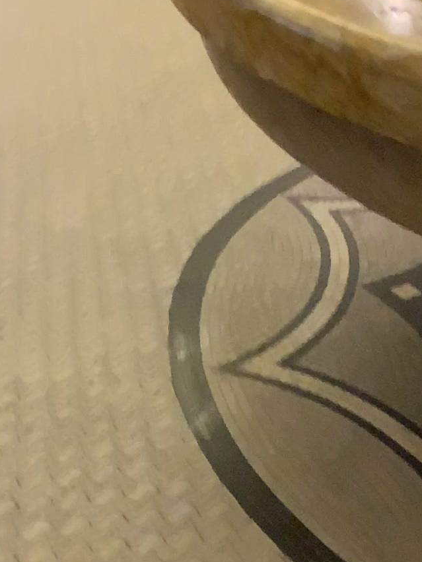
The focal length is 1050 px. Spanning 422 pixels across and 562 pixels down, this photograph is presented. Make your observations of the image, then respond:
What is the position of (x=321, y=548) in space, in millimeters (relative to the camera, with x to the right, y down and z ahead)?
(165, 401, 1552)

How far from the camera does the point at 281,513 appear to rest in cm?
162

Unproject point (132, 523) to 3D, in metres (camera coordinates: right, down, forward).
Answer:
(-0.12, 0.38, 1.60)

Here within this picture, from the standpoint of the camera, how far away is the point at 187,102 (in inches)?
118

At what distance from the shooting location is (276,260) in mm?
2260

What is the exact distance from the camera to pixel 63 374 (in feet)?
6.31

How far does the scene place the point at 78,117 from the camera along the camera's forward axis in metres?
2.93

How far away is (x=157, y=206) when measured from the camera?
8.14 ft

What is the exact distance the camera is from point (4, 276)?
7.28 feet

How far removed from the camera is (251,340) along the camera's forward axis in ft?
6.58

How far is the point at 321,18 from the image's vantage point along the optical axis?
113 cm
